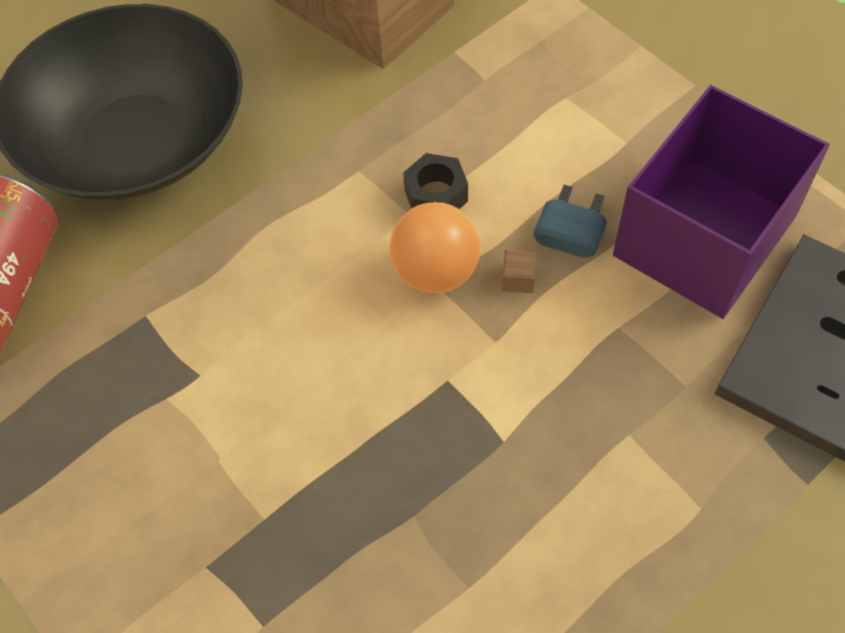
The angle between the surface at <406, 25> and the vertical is 0°.
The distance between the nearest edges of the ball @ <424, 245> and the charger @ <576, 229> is 41 mm.
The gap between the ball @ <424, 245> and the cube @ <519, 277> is 16 mm.
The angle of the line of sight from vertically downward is 30°.
